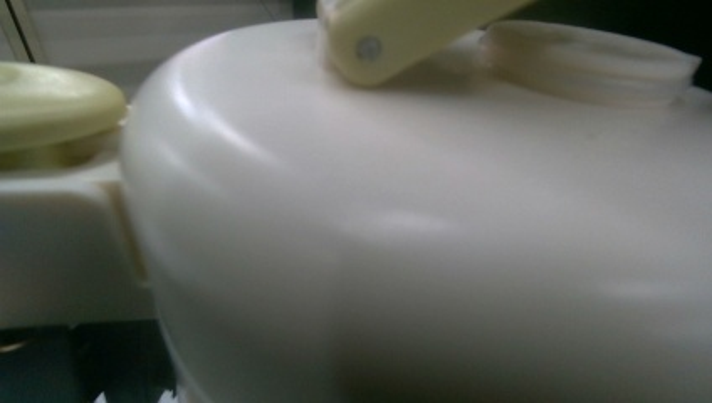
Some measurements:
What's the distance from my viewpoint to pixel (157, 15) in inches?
45.8 in.
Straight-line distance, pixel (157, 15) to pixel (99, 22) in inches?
6.4 in.
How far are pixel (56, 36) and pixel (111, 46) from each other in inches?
5.2 in.
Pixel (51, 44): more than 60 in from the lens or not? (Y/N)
N.
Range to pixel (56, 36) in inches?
41.3 in.
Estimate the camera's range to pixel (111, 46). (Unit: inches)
44.6 in.
